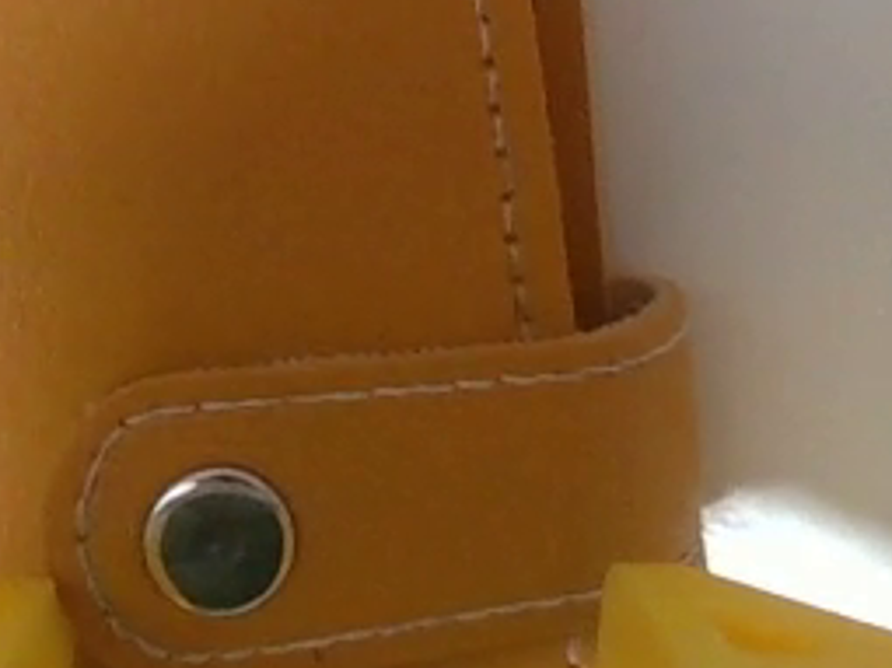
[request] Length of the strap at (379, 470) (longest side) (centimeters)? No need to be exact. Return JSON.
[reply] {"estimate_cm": 4}
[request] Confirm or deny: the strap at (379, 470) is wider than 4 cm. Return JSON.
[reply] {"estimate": false}
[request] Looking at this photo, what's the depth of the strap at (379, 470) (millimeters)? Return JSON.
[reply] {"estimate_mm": 86}
